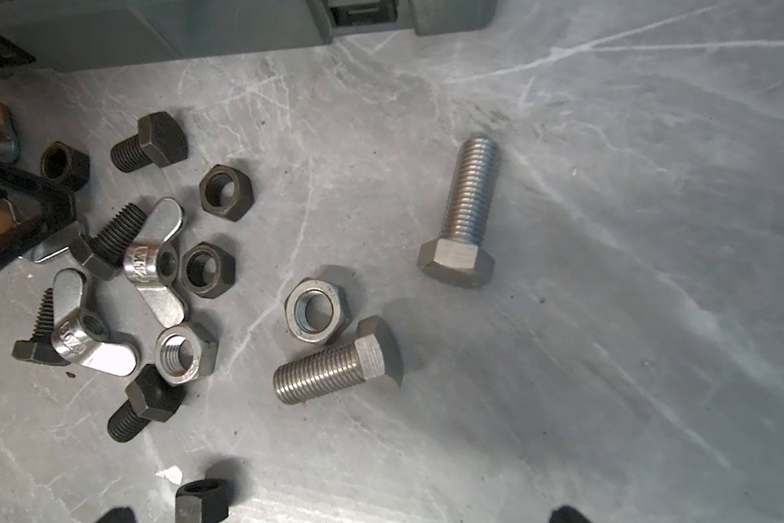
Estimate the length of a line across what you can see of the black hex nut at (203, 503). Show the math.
Actual size ≈ 2.0 cm
Edge pixels: (175, 503), (228, 503)
Size in pixels = 228 - 175 = 53 px
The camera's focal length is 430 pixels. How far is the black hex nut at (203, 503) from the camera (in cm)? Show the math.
Depth = focal length × actual size / size in pixels = 430 × 2.0 / 53 = 16.2 cm
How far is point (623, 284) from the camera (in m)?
0.15
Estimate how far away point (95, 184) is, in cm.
22.5
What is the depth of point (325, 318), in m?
0.18
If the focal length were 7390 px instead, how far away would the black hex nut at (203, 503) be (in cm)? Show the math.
Depth = focal length × actual size / size in pixels = 7390 × 2.0 / 53 = 278.9 cm
